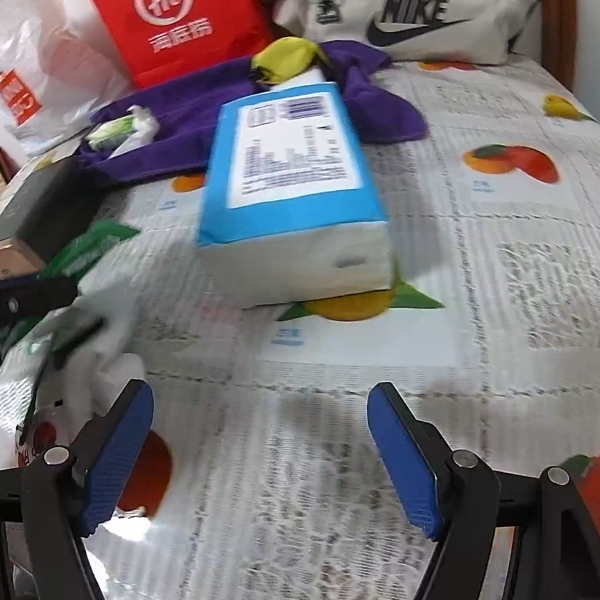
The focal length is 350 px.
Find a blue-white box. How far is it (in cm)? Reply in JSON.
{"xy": [295, 223], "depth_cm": 15.0}
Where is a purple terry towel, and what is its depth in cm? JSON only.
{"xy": [187, 104], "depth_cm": 40.8}
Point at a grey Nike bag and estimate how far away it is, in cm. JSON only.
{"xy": [381, 13], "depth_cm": 31.1}
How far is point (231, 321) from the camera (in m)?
0.198
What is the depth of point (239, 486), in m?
0.145
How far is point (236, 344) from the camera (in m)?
0.187
